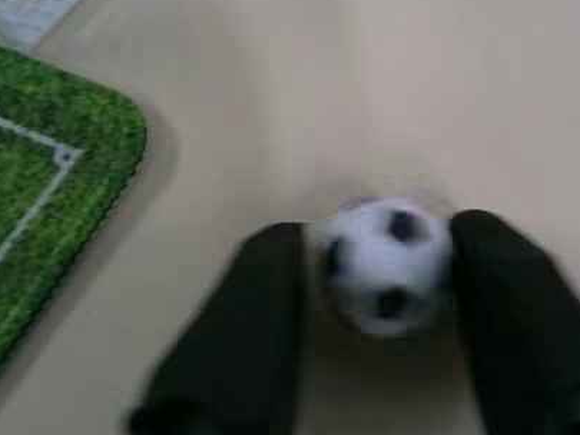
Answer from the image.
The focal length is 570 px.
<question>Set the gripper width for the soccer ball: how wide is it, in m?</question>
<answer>It measures about 0.021m.</answer>
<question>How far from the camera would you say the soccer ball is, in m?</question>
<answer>Its depth is about 0.083m.</answer>
